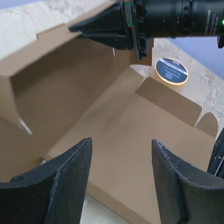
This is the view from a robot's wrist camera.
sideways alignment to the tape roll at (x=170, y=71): Right: 12.0 cm.
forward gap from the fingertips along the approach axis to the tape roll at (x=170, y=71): 34.3 cm.
